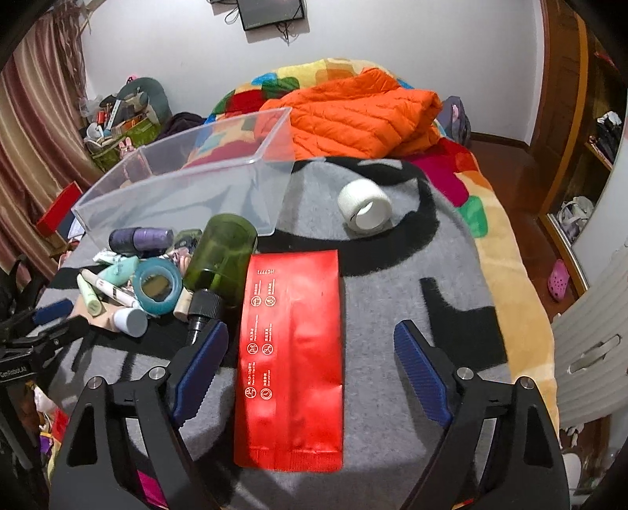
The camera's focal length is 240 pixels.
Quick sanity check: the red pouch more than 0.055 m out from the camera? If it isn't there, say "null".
Yep.
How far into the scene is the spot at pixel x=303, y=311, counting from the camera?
Around 0.128 m.
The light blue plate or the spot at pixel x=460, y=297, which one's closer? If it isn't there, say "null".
null
